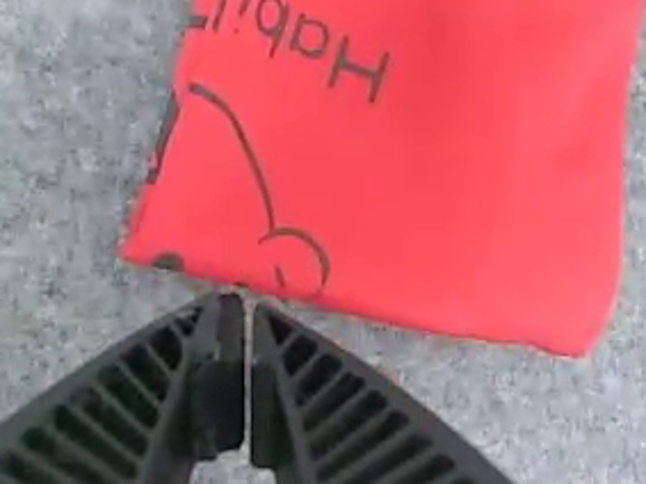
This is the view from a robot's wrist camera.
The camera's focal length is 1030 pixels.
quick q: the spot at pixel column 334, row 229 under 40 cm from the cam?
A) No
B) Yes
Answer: B
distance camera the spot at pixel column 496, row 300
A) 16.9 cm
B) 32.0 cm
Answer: B
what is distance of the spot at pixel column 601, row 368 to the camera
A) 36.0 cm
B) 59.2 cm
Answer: A
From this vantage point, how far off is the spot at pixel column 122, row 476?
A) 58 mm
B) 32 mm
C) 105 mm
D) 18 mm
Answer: C
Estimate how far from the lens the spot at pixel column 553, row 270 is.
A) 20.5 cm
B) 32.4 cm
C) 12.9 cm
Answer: B
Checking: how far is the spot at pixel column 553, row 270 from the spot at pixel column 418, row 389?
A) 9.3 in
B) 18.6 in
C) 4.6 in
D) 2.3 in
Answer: D
